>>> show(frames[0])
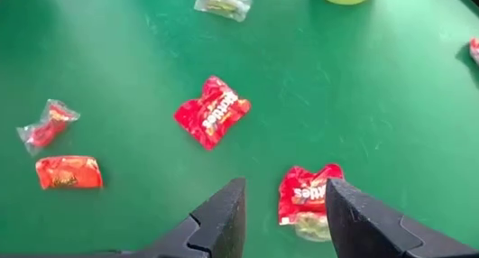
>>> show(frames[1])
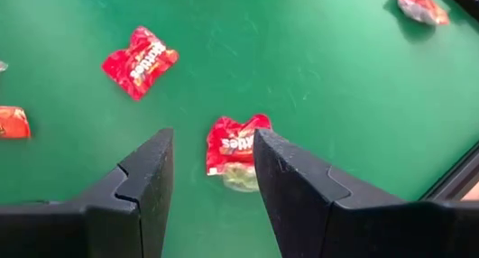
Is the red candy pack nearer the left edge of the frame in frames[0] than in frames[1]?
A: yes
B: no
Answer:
B
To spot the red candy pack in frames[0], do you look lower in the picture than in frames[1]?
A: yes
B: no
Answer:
A
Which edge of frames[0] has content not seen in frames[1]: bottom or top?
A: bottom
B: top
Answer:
B
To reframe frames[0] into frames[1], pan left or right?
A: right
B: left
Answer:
A
